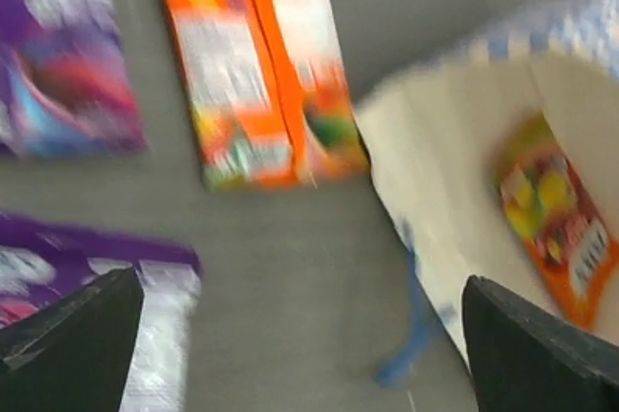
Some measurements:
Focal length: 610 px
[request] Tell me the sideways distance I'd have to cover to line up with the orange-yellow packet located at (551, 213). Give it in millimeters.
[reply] 174 mm to the right, roughly.
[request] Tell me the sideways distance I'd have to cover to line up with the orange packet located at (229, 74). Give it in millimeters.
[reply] 46 mm to the left, roughly.
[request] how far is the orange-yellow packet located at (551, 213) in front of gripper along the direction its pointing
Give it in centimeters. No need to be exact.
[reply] Looks like 20 cm.
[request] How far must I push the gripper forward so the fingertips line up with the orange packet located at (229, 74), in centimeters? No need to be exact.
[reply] About 22 cm along the axis.
